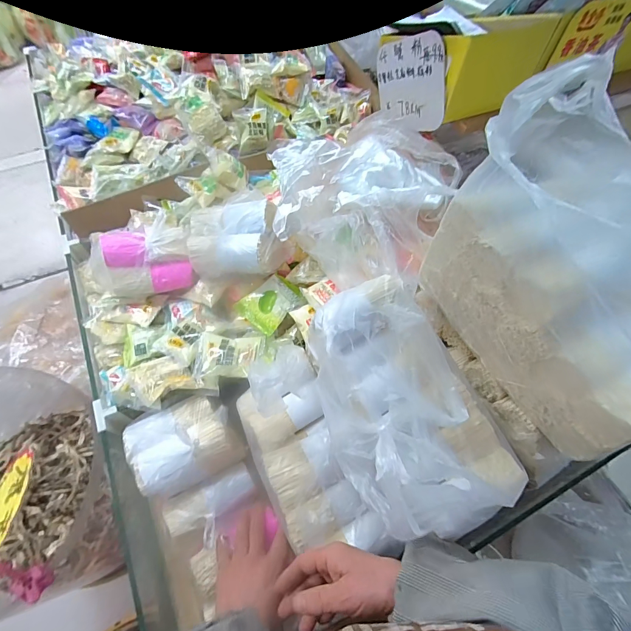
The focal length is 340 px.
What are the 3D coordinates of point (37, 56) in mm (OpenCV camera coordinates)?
(-848, -791, 1045)

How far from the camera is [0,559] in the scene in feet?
2.387

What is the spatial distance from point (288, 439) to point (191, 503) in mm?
206

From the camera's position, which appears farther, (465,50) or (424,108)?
(424,108)

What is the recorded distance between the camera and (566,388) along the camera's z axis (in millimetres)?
368

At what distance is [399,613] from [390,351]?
9.79 inches

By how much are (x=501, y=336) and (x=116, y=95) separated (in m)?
1.023

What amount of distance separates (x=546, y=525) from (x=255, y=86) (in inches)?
50.38

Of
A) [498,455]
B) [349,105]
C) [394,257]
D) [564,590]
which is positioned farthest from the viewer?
[349,105]

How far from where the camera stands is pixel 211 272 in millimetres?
580

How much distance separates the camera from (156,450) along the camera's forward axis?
0.514 meters

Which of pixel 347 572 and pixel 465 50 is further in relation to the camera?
pixel 465 50

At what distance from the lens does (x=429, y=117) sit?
0.689 meters

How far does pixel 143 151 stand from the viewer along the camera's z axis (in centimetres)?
76.2

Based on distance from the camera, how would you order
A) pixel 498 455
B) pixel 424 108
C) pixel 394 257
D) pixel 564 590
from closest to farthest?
pixel 564 590 < pixel 498 455 < pixel 394 257 < pixel 424 108

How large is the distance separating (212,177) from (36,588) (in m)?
0.717

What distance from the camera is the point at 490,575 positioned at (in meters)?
0.316

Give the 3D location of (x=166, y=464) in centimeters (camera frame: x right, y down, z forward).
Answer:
(-21.7, 21.7, 50.0)

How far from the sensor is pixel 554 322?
344 mm

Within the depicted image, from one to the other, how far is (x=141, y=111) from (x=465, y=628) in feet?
3.455

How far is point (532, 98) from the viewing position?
28.5cm

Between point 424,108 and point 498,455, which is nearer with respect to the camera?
point 498,455

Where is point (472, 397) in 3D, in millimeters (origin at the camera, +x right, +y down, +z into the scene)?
(202, 106, 440)
